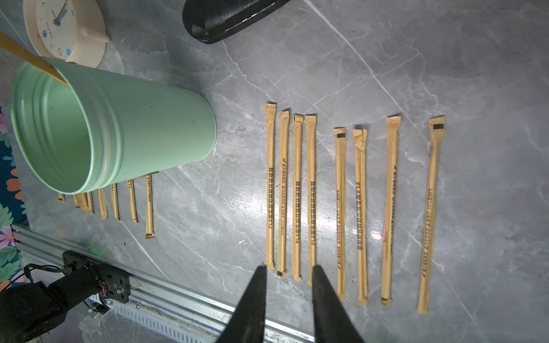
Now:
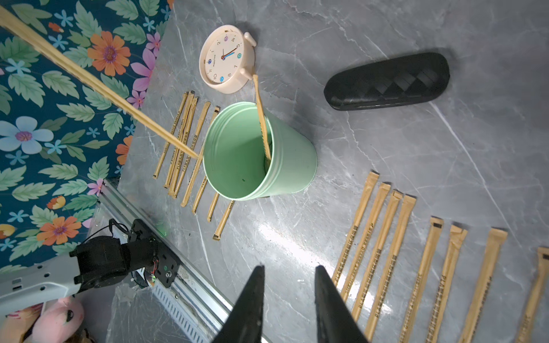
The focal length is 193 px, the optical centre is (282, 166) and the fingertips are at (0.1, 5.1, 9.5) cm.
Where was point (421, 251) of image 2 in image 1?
[334, 167]
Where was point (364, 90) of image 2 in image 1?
[219, 3]
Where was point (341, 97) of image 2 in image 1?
[201, 24]
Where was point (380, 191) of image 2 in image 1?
[282, 122]
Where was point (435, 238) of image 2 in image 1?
[342, 149]
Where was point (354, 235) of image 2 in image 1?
[272, 177]
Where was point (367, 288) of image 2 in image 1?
[298, 223]
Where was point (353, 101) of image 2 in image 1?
[214, 23]
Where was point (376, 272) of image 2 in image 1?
[302, 204]
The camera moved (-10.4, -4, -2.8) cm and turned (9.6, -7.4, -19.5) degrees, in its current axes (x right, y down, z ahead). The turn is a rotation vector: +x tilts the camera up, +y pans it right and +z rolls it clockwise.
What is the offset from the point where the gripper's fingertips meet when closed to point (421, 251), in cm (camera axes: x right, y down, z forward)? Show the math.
In image 1: (334, 167)
Lens distortion: small
Corrected for the turn = (334, 167) rotated by (-9.6, 7.4, 19.5) degrees = (354, 223)
Parallax in x = 354 - 421 = -67 px
Pixels from centre = 354 - 282 = 72 px
Depth = (focal length × move right - pixels from centre × move ahead) / parallax = (193 × (-10.4) - 72 × (-2.8)) / (-67) = (-2007.2 - (-201.6)) / (-67) = -1805.6 / (-67) = 26.9 cm
Right of the camera ≈ 19.2 cm
Down from the camera ≈ 11.1 cm
Offset = (right, down, depth) - fingertips = (19.2, 11.1, 26.9) - (0.1, 5.1, 9.5) = (19.1, 6.0, 17.4) cm
Between the fingers? no
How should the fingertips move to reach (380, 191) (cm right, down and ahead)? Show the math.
In image 1: (282, 122)
Lens distortion: small
Corrected for the turn = (282, 122) rotated by (-9.6, 7.4, 19.5) degrees = (316, 161)
Parallax in x = 316 - 380 = -64 px
Pixels from centre = 316 - 282 = 34 px
Depth = (focal length × move right - pixels from centre × move ahead) / parallax = (193 × (-10.4) - 34 × (-2.8)) / (-64) = (-2007.2 - (-95.2)) / (-64) = -1912 / (-64) = 29.9 cm
Right of the camera ≈ 15.1 cm
Down from the camera ≈ 3.6 cm
Offset = (right, down, depth) - fingertips = (15.1, 3.6, 29.9) - (0.1, 5.1, 9.5) = (15.0, -1.5, 20.4) cm
Between the fingers? no
